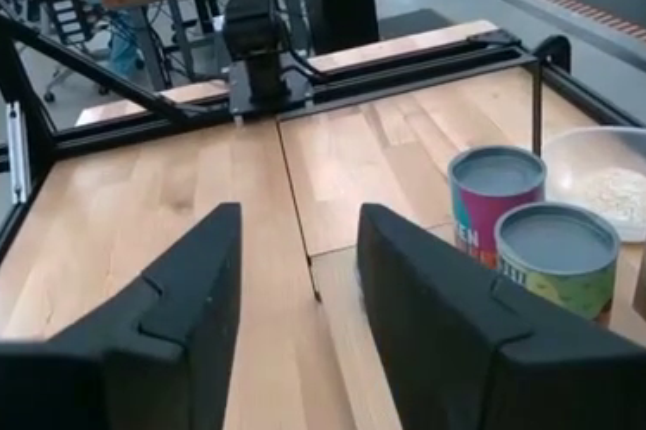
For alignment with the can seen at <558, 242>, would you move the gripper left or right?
For the can seen at <558, 242>, it's right.
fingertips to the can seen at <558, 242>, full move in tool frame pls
Move 168 mm right, 116 mm down and 186 mm forward.
